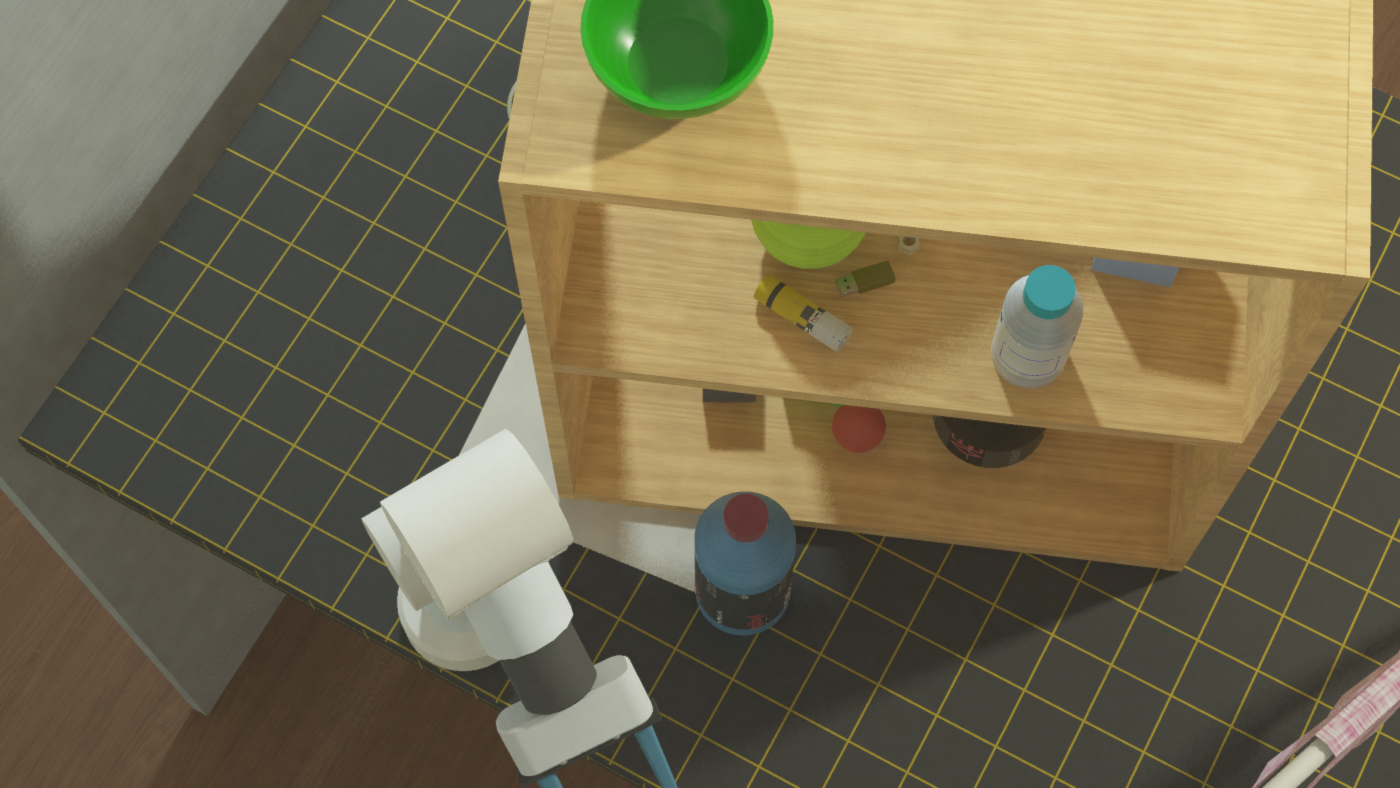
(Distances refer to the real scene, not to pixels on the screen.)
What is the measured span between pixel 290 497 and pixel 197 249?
0.736 ft

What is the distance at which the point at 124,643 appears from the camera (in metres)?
2.55

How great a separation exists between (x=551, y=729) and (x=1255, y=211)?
0.49 m

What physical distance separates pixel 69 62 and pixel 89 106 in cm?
6.0

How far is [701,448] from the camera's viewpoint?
5.380 ft

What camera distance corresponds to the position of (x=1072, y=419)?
1384mm

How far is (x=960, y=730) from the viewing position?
1.57 metres

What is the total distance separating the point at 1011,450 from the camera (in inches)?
62.79

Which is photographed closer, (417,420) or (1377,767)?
(1377,767)

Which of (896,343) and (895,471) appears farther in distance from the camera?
(895,471)

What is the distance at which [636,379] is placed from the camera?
1.41 meters

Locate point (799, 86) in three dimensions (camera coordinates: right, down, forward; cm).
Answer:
(5.4, -16.8, 119.7)

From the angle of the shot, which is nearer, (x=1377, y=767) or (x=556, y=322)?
(x=556, y=322)

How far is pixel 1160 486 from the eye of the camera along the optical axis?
5.336 ft

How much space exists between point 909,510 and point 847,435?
73mm

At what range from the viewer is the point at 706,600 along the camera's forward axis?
5.116 feet

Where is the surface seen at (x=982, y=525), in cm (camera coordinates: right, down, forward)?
(20.8, 9.7, 161.5)
